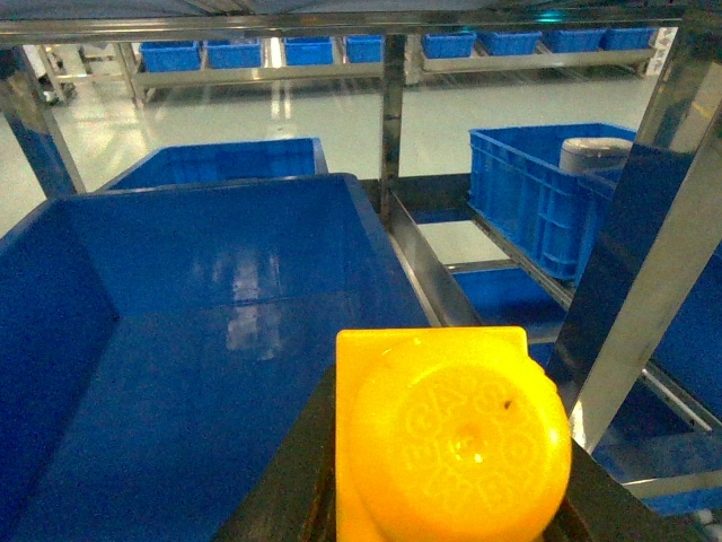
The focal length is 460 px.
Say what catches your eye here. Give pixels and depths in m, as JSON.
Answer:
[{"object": "yellow block", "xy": [451, 442], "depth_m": 0.061}, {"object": "pale roll", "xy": [597, 153], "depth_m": 0.829}, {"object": "large blue bin", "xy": [216, 340], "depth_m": 0.557}]

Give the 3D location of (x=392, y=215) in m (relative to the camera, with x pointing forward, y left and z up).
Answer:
(0.972, -0.044, 0.144)

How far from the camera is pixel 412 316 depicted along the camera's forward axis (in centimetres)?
31.3

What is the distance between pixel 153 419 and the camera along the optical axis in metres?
0.46

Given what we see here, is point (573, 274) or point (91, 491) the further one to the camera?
point (573, 274)

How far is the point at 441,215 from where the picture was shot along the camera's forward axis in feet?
3.50

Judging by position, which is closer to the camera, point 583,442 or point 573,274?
point 583,442

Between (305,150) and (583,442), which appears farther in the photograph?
(305,150)

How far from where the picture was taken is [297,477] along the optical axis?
66 mm

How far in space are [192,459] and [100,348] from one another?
0.702 feet

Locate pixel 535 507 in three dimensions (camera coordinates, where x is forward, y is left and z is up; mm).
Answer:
(60, -22, -30)

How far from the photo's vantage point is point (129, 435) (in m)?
0.44

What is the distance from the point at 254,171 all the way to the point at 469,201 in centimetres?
48.1

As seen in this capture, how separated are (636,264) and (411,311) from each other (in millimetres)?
142

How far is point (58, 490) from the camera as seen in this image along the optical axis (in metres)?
0.40

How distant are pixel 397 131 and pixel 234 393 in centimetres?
64.0

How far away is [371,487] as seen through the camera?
6.3 cm

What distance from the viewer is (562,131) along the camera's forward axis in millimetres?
1016
